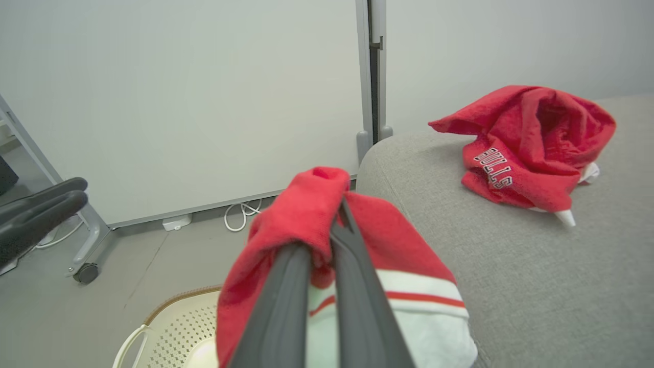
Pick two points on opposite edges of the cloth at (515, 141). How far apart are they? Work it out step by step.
Real size: about 13.2 cm
Endpoints: (494, 201), (536, 86)
Apparent size = sqrt((536 - 494)^2 + (201 - 86)^2) = 122 px
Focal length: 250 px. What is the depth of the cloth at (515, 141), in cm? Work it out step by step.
Distance from the camera = focal length * real size / apparent size = 250 * 13.2 / 122 = 27.0 cm
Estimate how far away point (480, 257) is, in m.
0.242
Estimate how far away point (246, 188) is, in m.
0.853
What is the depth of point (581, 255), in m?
0.214
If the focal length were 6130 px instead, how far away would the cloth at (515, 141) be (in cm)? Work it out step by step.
Distance from the camera = focal length * real size / apparent size = 6130 * 13.2 / 122 = 663.2 cm
